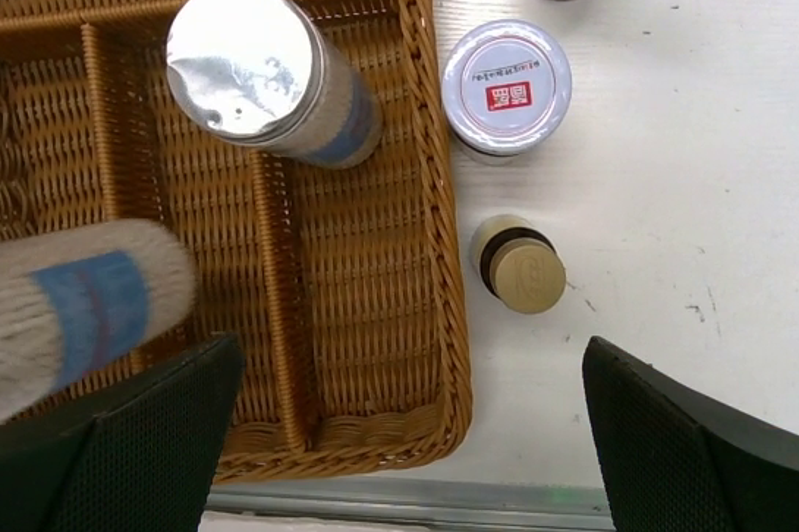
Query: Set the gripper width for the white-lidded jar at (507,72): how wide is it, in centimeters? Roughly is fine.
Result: 6 cm
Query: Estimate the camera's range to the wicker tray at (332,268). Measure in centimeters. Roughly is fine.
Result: 37 cm
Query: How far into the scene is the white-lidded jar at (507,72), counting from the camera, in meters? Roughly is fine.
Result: 0.27 m
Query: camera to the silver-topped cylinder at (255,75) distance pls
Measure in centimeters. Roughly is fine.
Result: 21 cm
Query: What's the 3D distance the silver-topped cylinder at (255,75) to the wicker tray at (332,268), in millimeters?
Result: 174 mm
